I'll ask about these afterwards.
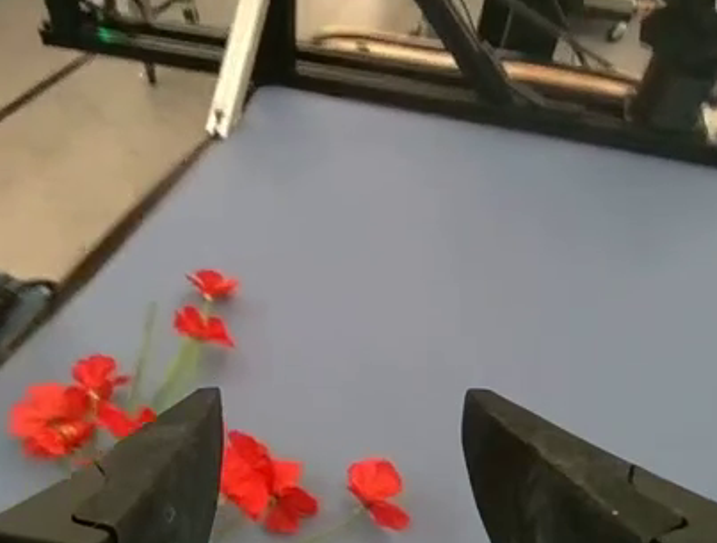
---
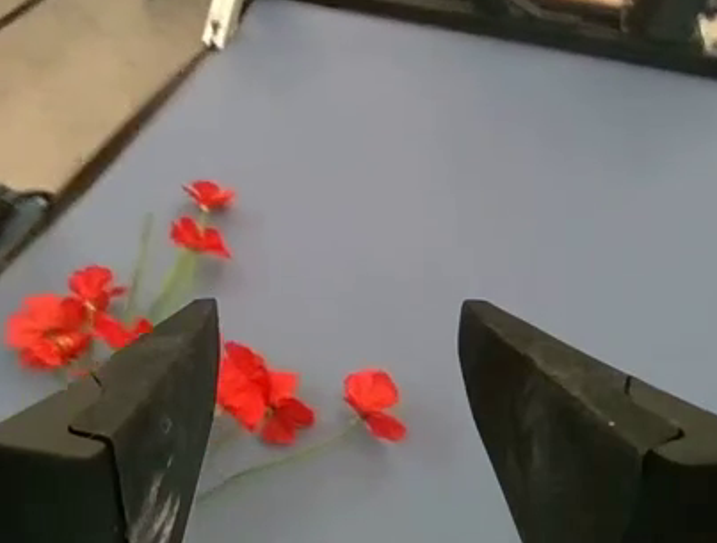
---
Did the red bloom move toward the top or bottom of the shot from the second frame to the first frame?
bottom
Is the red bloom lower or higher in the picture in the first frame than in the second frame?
lower
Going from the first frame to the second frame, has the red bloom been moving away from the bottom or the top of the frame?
the bottom
